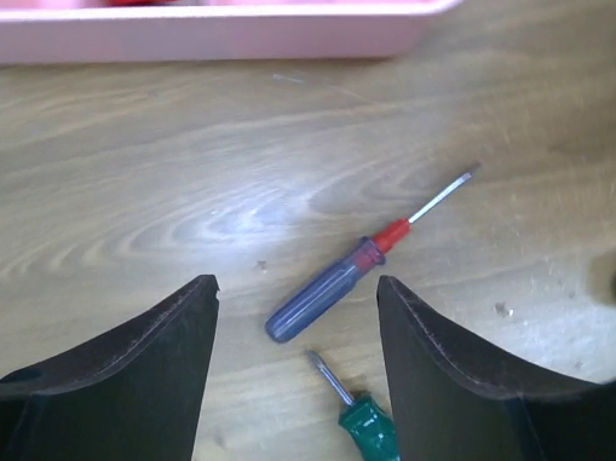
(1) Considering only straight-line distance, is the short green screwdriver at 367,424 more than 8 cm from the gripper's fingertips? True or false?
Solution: true
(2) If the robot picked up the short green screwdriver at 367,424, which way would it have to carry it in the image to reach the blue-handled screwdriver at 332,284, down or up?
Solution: up
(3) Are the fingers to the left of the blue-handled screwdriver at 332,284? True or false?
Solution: true
